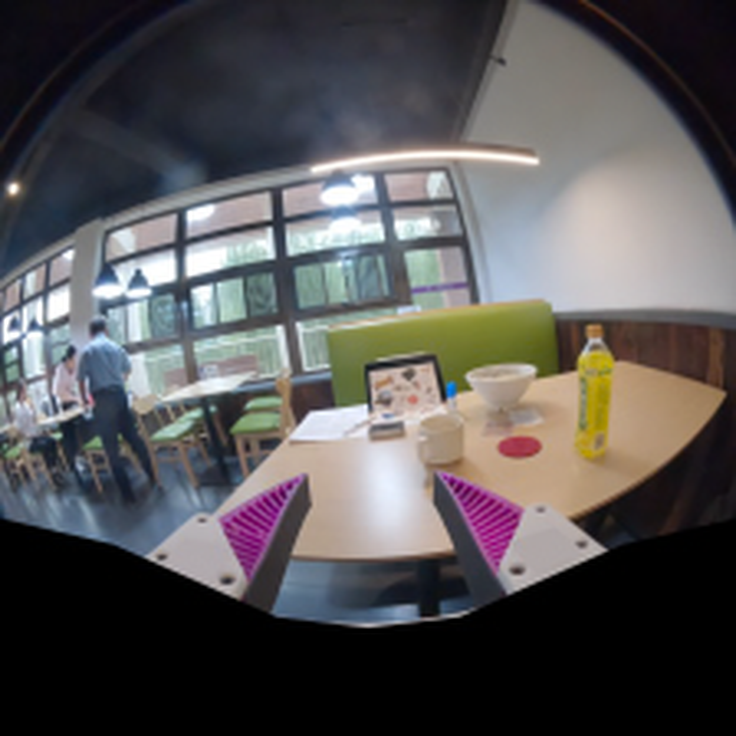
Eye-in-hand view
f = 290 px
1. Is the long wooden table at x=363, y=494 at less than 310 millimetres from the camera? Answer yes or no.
No
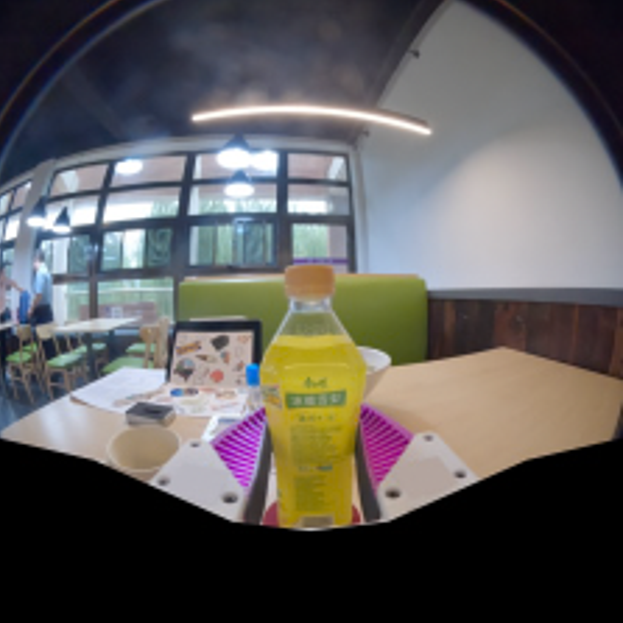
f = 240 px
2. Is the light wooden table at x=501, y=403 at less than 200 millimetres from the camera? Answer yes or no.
No
